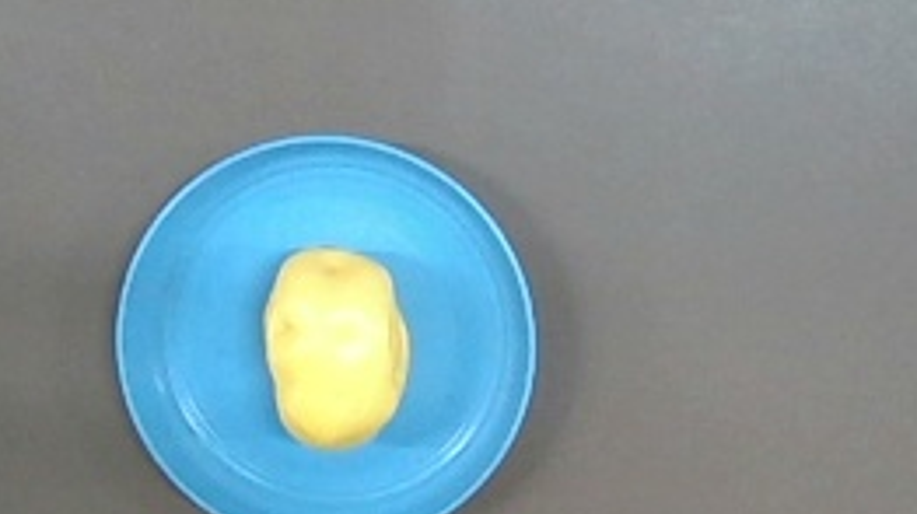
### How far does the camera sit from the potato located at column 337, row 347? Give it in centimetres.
Approx. 60.7 centimetres.

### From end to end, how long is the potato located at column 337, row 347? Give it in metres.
Approx. 0.091 metres.

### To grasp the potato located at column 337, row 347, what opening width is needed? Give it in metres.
Approx. 0.063 metres.

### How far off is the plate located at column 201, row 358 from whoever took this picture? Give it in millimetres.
Approx. 657 millimetres.

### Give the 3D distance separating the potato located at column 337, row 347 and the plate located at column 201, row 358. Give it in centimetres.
Approx. 9.0 centimetres.

